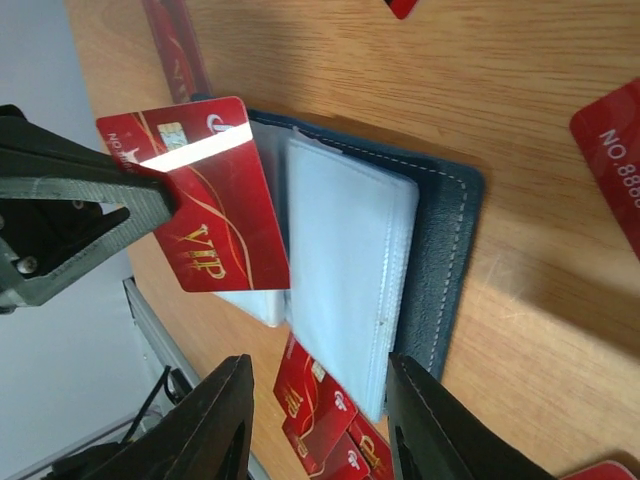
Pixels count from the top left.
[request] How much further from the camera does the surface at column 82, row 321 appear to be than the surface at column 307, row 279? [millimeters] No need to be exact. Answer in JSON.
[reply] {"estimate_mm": 457}
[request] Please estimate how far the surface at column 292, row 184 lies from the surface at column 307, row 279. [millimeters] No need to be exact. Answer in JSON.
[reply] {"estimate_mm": 39}
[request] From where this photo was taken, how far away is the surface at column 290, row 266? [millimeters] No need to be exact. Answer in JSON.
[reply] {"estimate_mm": 166}
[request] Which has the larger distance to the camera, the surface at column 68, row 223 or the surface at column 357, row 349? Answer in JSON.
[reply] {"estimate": "surface at column 68, row 223"}
